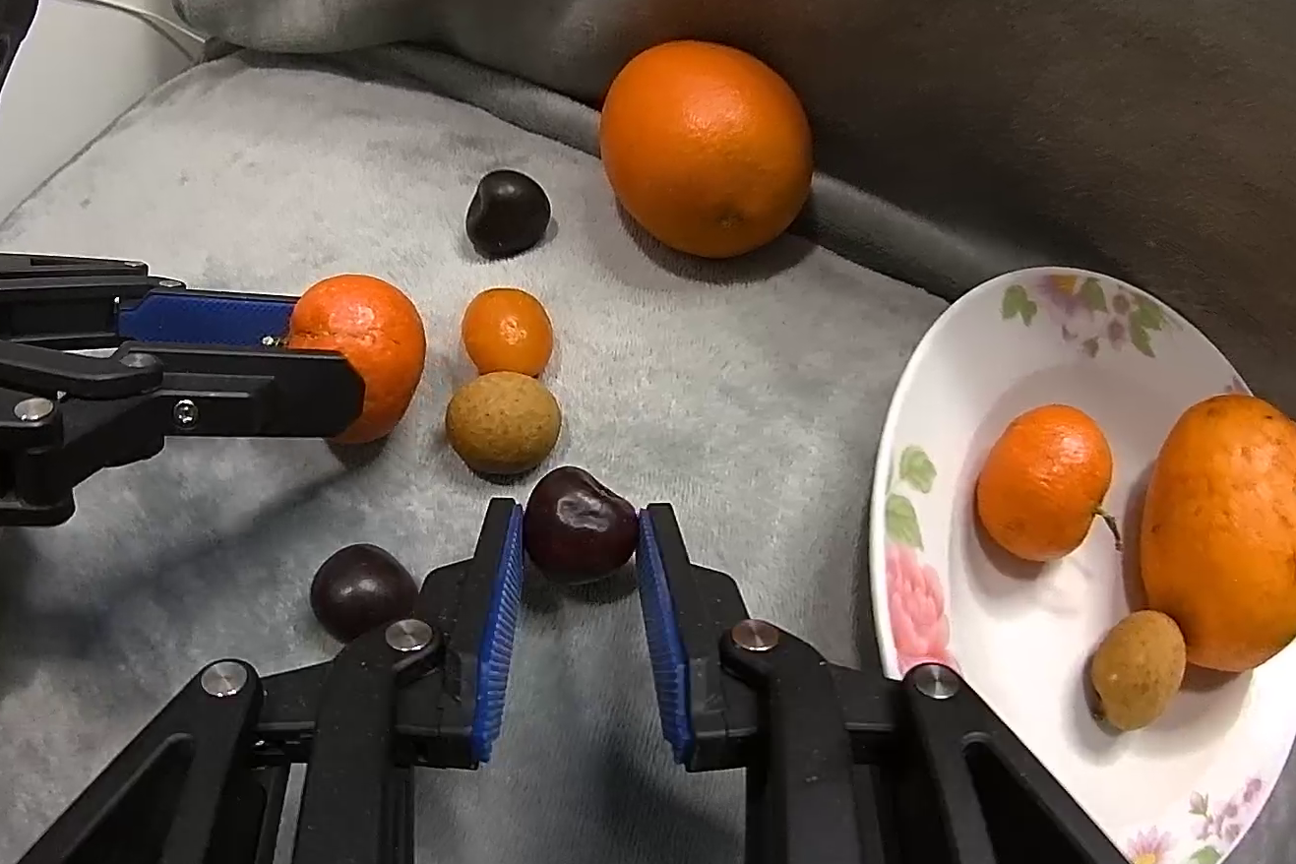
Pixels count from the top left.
Query: If someone wrote a minus sign in front of their answer for the length of the dark cherry at x=581, y=528 minus the length of the big orange at x=707, y=155, did they err?
Result: No
Query: If the robot must leave behind whichever item appears nearer the top of the photo, which of the dark cherry at x=581, y=528 or the big orange at x=707, y=155 does it take?
Result: The dark cherry
